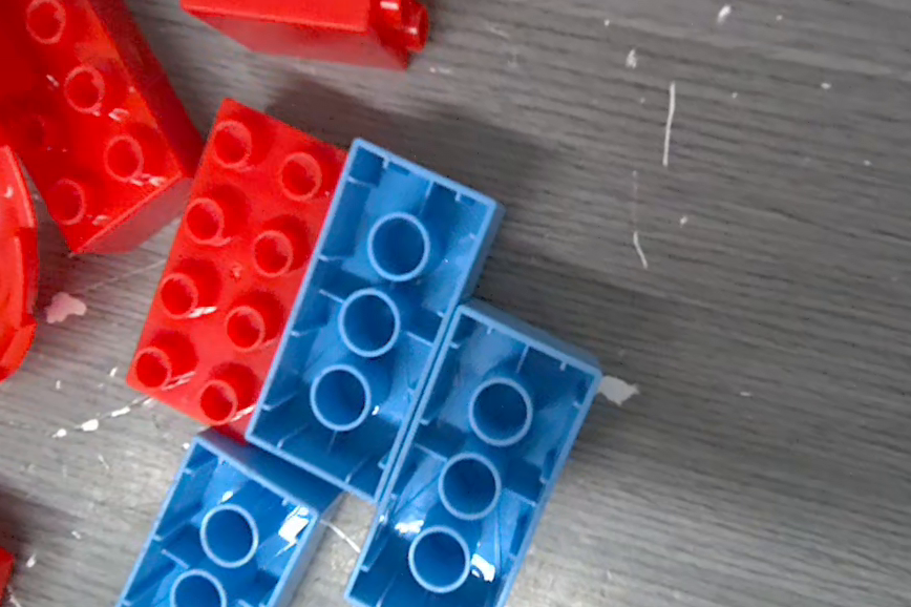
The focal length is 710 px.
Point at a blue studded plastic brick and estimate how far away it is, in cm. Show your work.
Pixel: (510, 391)
Endpoints: (399, 450), (542, 511)
Apparent size = √((542 − 399)² + (511 − 450)²) = 155 px
Real size ≈ 3.1 cm
Depth = focal length × real size ÷ apparent size = 710 × 3.1 ÷ 155 = 14.2 cm
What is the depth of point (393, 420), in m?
0.150
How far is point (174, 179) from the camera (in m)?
0.153
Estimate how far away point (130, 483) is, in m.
0.179
